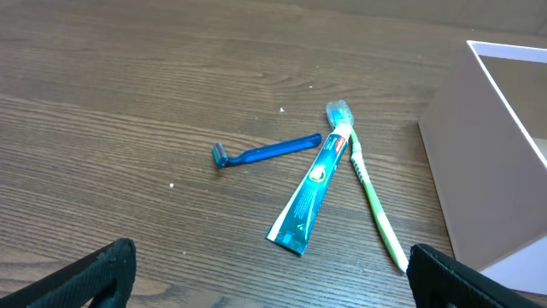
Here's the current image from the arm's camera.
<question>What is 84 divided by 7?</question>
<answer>12</answer>
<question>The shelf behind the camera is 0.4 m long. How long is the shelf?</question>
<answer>The shelf is 0.4 m long, according to the note given.</answer>
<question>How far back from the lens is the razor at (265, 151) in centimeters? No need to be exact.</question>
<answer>28 cm</answer>
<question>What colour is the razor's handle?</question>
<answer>Dark blue</answer>
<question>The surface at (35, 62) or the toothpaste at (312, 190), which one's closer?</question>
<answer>the toothpaste at (312, 190)</answer>
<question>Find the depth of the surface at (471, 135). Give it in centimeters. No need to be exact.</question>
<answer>22 cm</answer>
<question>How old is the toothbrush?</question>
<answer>I can't tell the toothbrush's age from a photo.</answer>
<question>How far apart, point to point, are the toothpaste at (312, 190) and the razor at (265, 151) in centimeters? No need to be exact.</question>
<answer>7 cm</answer>
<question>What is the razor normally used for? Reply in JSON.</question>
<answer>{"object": "razor", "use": "shaving hair"}</answer>
